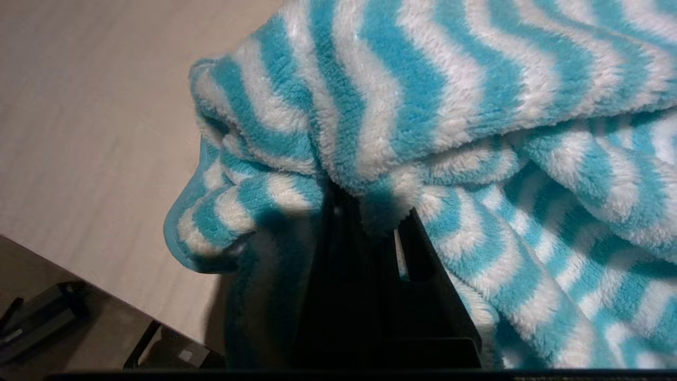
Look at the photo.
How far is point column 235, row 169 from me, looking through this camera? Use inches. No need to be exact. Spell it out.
Four inches
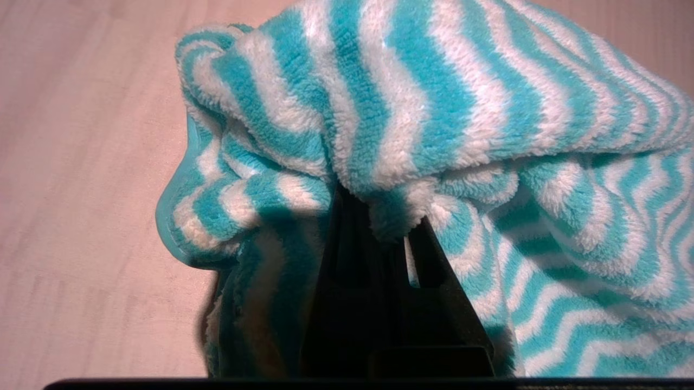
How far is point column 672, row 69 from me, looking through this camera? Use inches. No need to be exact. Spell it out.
Nine inches
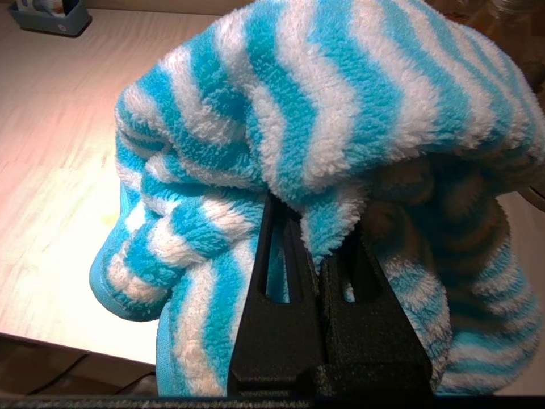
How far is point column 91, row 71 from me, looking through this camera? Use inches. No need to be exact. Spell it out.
Twenty-one inches
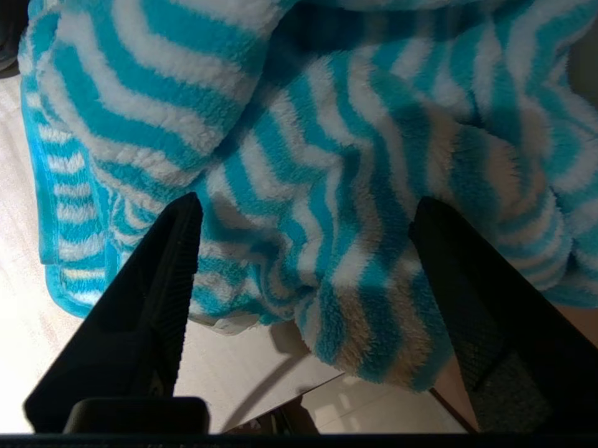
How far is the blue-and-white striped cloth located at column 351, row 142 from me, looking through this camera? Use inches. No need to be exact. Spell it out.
Five inches
